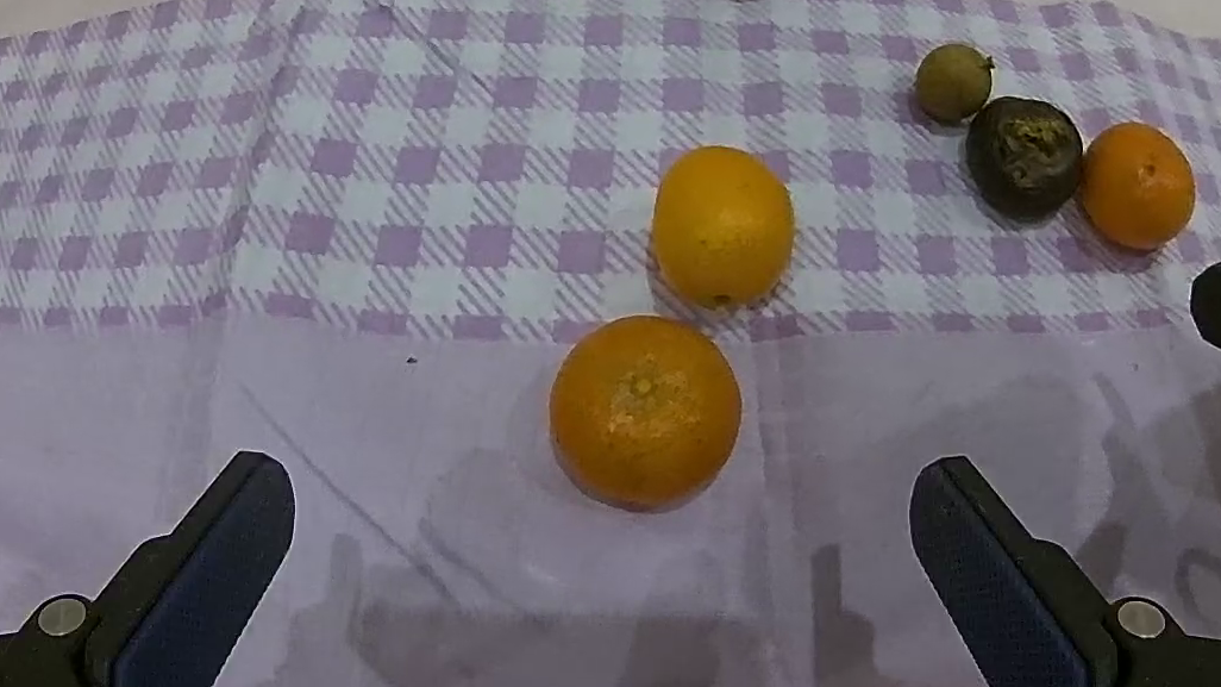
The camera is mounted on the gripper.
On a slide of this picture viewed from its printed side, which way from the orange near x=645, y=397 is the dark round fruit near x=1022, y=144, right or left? right
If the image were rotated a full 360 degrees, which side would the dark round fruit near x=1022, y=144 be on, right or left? right
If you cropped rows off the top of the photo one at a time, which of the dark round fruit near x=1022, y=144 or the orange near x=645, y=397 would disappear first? the dark round fruit
